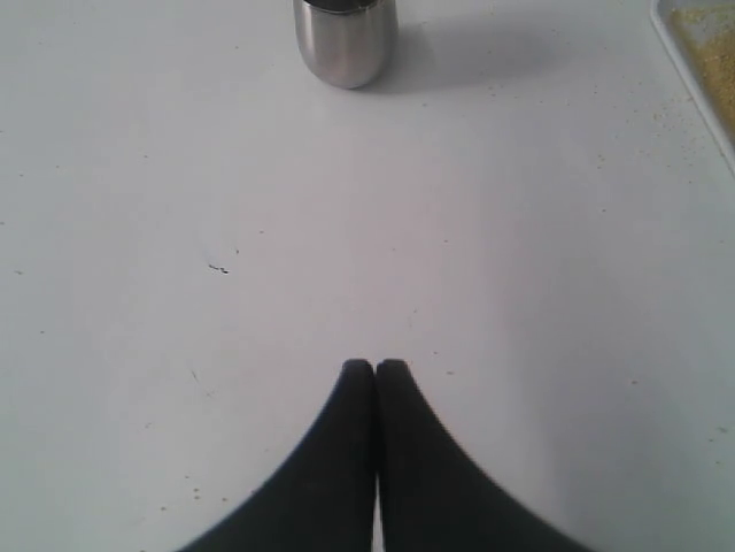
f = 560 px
> Work out whether the spot at pixel column 139, row 466 or the spot at pixel column 87, row 37 is the more distant one.
A) the spot at pixel column 139, row 466 B) the spot at pixel column 87, row 37
B) the spot at pixel column 87, row 37
> depth of the spot at pixel column 609, row 445
A) 31 centimetres B) 57 centimetres
A) 31 centimetres
> What depth does the camera see the spot at pixel column 233, row 40 at?
A) 27 centimetres B) 80 centimetres C) 46 centimetres
C) 46 centimetres
> Which of the spot at pixel column 563, row 86 or the spot at pixel column 649, row 480 is the shorter distance from the camera?
A) the spot at pixel column 563, row 86 B) the spot at pixel column 649, row 480
B) the spot at pixel column 649, row 480
> distance from the spot at pixel column 139, row 466 to the spot at pixel column 39, row 248?
A) 16 centimetres B) 62 centimetres C) 8 centimetres D) 32 centimetres
A) 16 centimetres
> How much distance separates the camera from the spot at pixel column 39, row 248?
A) 38 centimetres B) 20 centimetres
A) 38 centimetres
